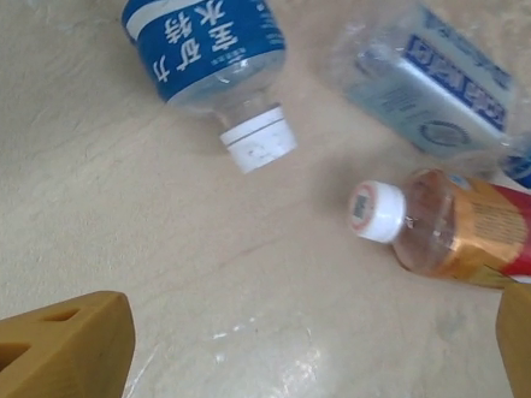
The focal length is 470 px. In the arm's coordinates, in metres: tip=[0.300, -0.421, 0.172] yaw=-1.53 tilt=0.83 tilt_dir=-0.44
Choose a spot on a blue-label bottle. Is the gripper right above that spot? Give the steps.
Blue-label bottle: pixel (205, 31)
Spot straight below the gripper: (168, 280)
Offset right in the image ~ -0.005 m, ignoring height (the point only appears right of the landing spot because of the viewpoint)
Offset up in the image ~ 0.099 m
Image right, in the arm's axes = (cos(yaw), sin(yaw)) = (cos(-1.53), sin(-1.53)) = (0.041, -0.999)
Image up, in the arm's axes = (-sin(yaw), cos(yaw)) = (0.999, 0.041)
Move = offset right * image right + offset up * image up = -0.005 * (0.041, -0.999) + 0.099 * (0.999, 0.041) = (0.099, 0.009) m
New position = tip + move = (0.300, -0.421) + (0.099, 0.009) = (0.399, -0.412) m
Length of the move = sqrt(0.099**2 + 0.009**2) = 0.099 m
Lined up (within 0.02 m)? 0.099 >= 0.02, so no
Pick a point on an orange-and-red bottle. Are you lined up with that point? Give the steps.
Orange-and-red bottle: pixel (475, 233)
Spot straight below the gripper: (168, 280)
Offset right in the image ~ 0.138 m
Offset up in the image ~ 0.023 m
Image right, in the arm's axes = (cos(yaw), sin(yaw)) = (cos(-1.53), sin(-1.53)) = (0.041, -0.999)
Image up, in the arm's axes = (-sin(yaw), cos(yaw)) = (0.999, 0.041)
Move = offset right * image right + offset up * image up = 0.138 * (0.041, -0.999) + 0.023 * (0.999, 0.041) = (0.029, -0.137) m
New position = tip + move = (0.300, -0.421) + (0.029, -0.137) = (0.329, -0.558) m
Length of the move = sqrt(0.029**2 + (-0.137)**2) = 0.140 m
Lined up (within 0.02 m)? 0.140 >= 0.02, so no
